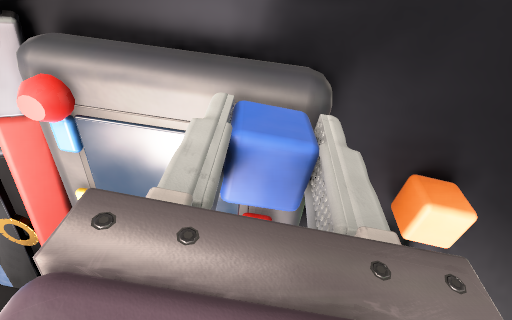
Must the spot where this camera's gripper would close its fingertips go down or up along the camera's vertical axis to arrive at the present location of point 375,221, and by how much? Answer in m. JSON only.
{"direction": "down", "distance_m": 0.037}

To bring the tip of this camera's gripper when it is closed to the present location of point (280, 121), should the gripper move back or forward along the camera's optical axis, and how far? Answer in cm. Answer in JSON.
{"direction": "back", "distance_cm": 2.0}

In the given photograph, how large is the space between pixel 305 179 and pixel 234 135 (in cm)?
3.8

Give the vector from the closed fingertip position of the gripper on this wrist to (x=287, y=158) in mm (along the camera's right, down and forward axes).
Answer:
(5, 17, -31)

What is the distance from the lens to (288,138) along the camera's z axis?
0.395 ft

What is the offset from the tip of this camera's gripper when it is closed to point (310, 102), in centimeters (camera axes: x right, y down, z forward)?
(2.2, -1.5, 1.0)

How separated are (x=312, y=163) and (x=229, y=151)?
0.118ft

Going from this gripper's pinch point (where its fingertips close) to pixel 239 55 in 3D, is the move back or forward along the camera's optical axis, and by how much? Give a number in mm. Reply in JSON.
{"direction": "forward", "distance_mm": 42}

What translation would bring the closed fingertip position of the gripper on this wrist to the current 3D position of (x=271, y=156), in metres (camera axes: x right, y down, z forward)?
(-0.002, 0.016, -0.032)

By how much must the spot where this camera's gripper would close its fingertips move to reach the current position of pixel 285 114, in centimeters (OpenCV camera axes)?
(0.6, -0.5, -1.2)

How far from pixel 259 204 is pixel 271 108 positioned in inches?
1.88

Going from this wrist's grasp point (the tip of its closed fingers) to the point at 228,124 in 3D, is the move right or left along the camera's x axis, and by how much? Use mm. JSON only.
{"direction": "left", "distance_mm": 20}

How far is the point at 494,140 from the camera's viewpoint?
0.682 feet

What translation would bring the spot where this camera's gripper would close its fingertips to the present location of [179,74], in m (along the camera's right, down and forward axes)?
(-0.052, -0.032, 0.012)

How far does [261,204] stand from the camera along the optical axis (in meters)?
0.14

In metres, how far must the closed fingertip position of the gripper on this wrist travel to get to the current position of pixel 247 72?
0.04

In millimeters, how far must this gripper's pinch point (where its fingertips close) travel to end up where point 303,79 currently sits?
36

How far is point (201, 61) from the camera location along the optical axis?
0.17 metres

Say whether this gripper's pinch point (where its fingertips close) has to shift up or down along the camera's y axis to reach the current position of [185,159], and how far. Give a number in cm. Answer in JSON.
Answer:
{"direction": "down", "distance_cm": 1.7}

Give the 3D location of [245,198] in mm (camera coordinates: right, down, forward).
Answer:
(-5, 18, 133)
